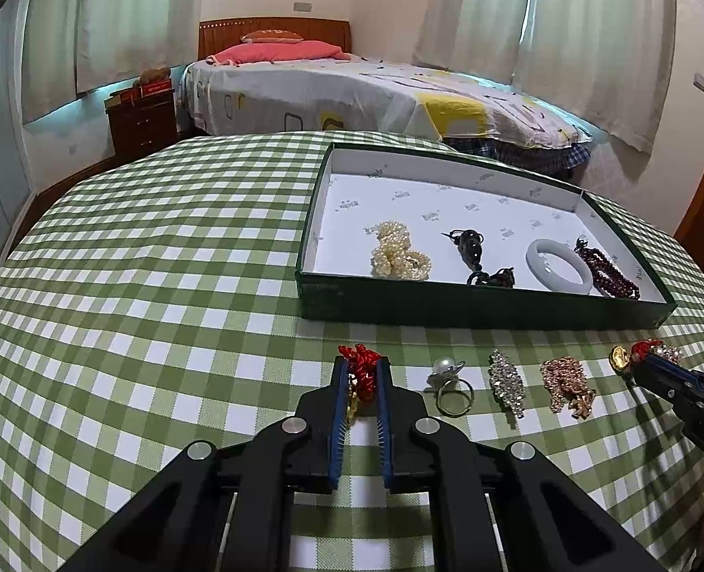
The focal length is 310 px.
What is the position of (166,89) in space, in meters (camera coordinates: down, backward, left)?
(-1.229, -1.355, 1.171)

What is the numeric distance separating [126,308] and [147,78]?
2.077 meters

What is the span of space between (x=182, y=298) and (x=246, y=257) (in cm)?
5.4

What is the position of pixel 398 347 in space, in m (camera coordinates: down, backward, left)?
(0.033, -0.163, -0.025)

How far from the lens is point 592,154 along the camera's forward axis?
119.5cm

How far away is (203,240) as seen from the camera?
0.220 meters

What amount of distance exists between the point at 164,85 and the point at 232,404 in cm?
211.2

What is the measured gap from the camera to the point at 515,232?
265 mm

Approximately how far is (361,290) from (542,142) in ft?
3.512

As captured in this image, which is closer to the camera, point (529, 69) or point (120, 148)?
point (529, 69)

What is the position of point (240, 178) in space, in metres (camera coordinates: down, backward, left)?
(-0.117, -0.303, 0.121)

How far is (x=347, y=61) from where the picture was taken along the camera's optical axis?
1.602 meters

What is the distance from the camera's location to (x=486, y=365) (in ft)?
0.514

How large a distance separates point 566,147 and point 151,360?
59.51 inches

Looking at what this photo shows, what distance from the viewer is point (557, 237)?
272mm

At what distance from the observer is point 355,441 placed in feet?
0.406

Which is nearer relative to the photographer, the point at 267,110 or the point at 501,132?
the point at 501,132

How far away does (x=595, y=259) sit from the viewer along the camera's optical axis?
0.236 m

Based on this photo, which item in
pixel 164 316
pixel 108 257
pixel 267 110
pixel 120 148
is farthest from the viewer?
pixel 120 148

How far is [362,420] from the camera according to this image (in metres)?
0.132

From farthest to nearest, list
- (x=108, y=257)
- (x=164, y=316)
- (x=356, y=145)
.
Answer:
(x=356, y=145) → (x=108, y=257) → (x=164, y=316)

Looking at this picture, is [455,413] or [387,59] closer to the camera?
[455,413]

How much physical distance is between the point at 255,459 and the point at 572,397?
175mm
